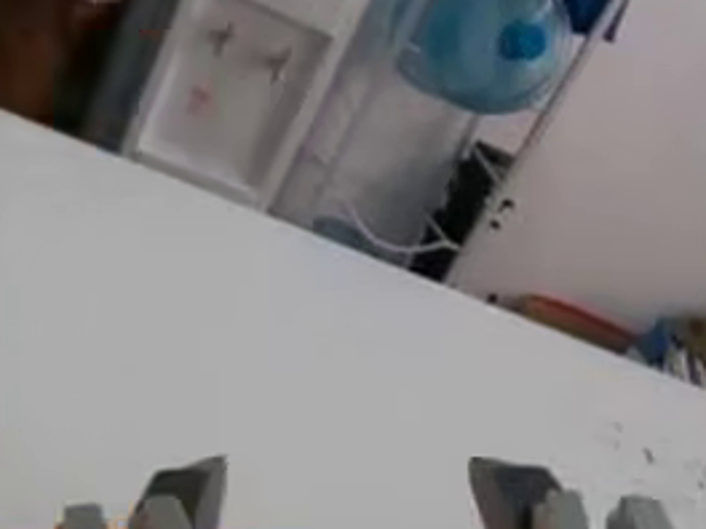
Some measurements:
1. Where along the depth axis is the spot at pixel x=225, y=78, counting from the camera? Tell me briefly.
About 1.54 m from the camera.
2. distance camera the spot at pixel x=458, y=466
Tell me briefly.
It's 0.48 m away.
3. Camera-to-spot at pixel x=640, y=118 range? Tell me briefly.
It's about 2.13 m away.
